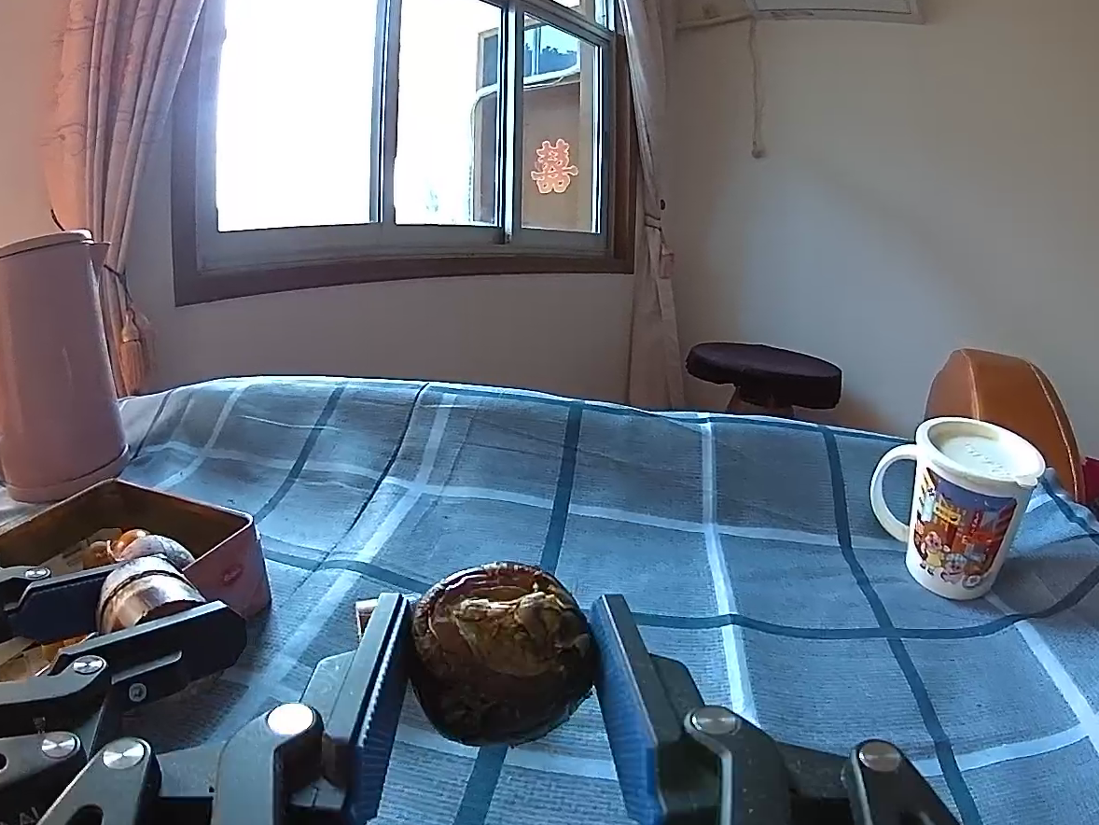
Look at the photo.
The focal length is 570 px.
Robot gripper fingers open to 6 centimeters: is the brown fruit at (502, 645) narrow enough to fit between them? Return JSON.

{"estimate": true}

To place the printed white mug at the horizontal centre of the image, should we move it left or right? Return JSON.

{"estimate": "left"}

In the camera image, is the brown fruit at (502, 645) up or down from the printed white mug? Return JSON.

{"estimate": "down"}

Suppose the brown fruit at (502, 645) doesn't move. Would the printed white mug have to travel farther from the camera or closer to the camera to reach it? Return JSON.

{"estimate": "closer"}

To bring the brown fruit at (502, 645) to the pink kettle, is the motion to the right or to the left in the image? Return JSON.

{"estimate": "left"}

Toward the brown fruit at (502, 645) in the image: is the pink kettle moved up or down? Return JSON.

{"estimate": "down"}

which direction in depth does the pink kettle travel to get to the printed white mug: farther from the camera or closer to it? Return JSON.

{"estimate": "closer"}

